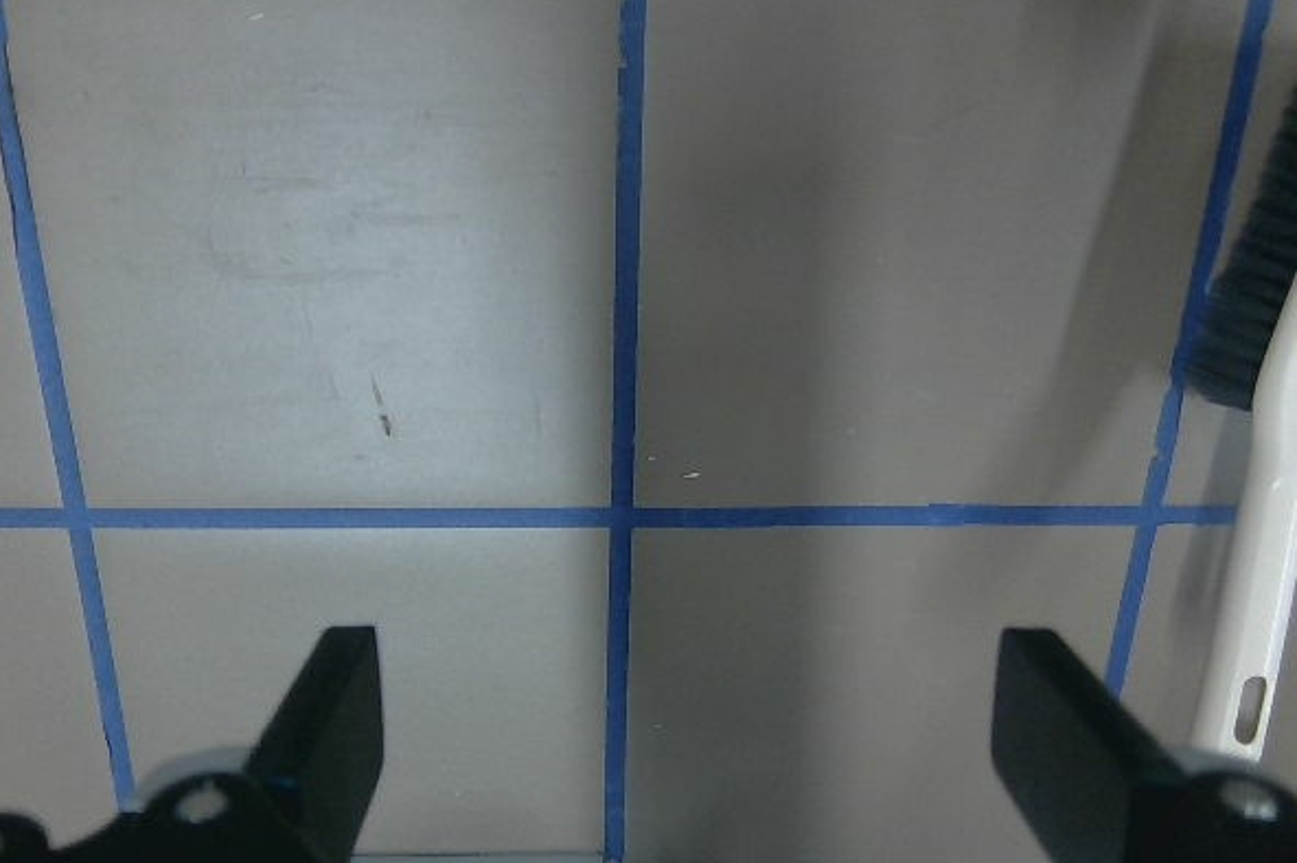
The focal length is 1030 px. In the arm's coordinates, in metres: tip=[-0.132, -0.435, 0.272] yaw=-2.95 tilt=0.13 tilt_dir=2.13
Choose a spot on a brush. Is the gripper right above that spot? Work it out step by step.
Brush: at (1241, 364)
Where the gripper would land: (624, 286)
Offset right in the picture ≈ 0.245 m
Offset up in the picture ≈ -0.032 m
Picture right, in the arm's axes = (cos(yaw), sin(yaw)) = (cos(-2.95), sin(-2.95)) = (-0.982, -0.190)
Picture up, in the arm's axes = (-sin(yaw), cos(yaw)) = (0.190, -0.982)
Move = offset right × picture right + offset up × picture up = 0.245 × (-0.982, -0.190) + (-0.032) × (0.190, -0.982) = (-0.247, -0.015) m
New position = tip + move = (-0.132, -0.435) + (-0.247, -0.015) = (-0.379, -0.450) m
Distance to move = √((-0.247)² + (-0.015)²) = 0.247 m
Lined up (within 0.02 m)? 0.247 ≥ 0.02, so no
